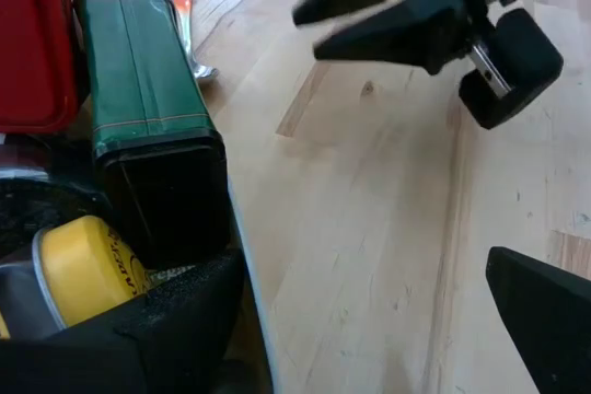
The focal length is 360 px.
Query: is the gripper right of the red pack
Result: yes
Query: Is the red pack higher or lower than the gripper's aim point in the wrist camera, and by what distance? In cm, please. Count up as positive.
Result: 6.2
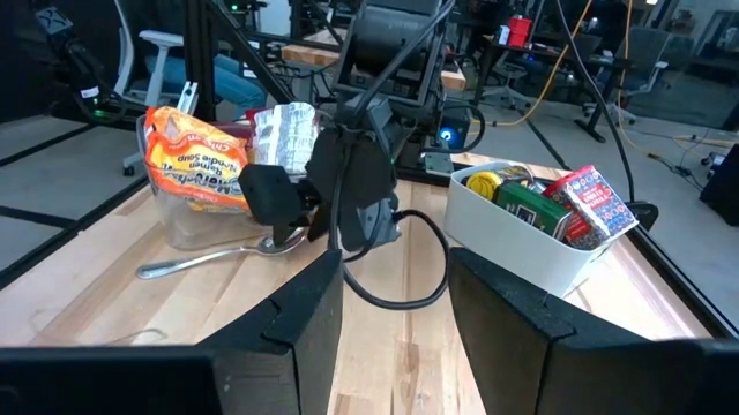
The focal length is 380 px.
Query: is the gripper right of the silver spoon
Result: yes
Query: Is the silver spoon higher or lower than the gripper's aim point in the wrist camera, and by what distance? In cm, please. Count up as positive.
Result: -14.5
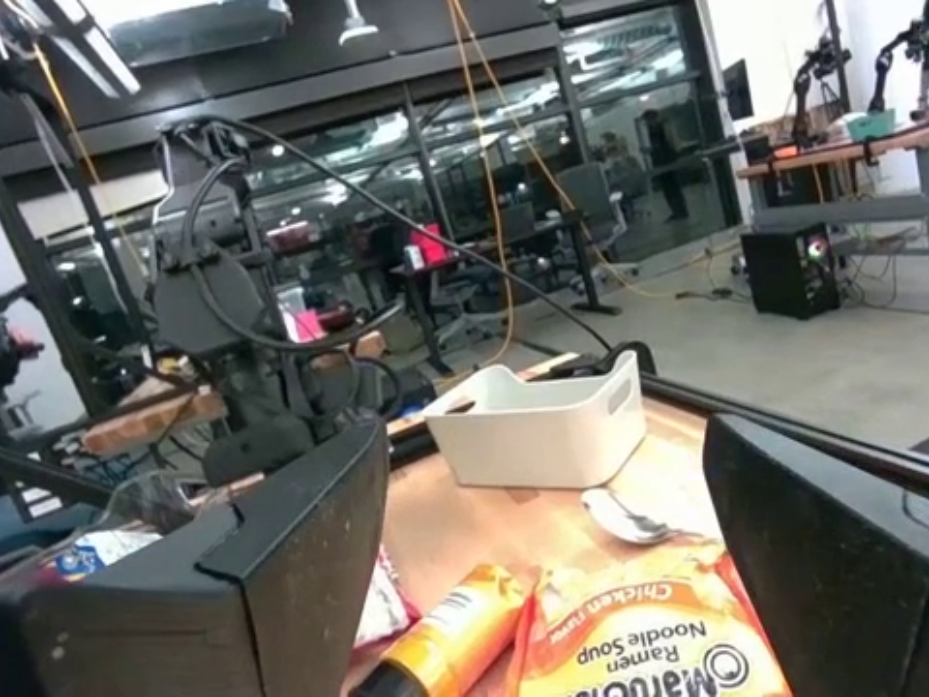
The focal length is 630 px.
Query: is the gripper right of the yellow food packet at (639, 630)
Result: no
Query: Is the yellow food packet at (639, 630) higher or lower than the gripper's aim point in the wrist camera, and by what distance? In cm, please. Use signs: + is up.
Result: -19.2
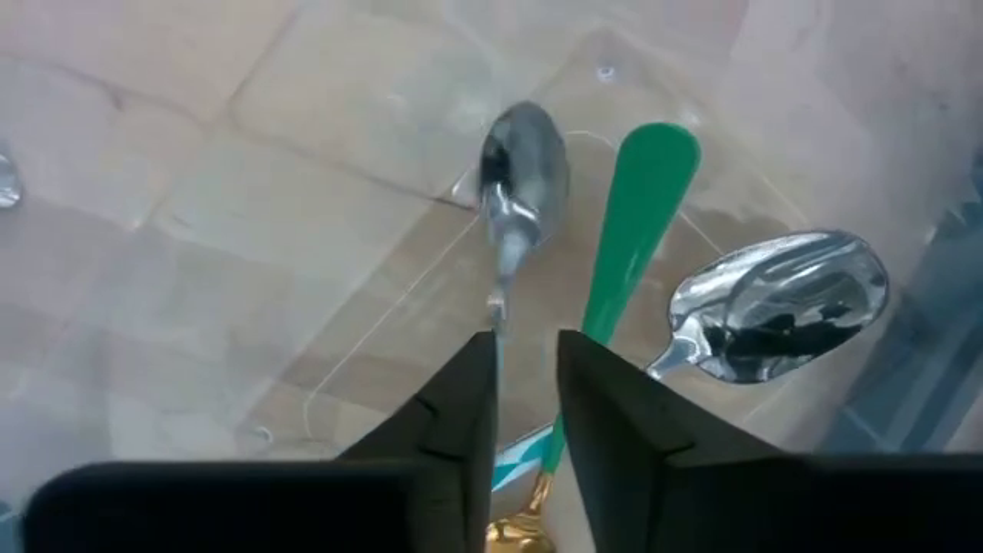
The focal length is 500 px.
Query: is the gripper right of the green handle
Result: no
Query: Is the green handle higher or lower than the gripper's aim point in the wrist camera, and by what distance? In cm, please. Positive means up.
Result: 3.9
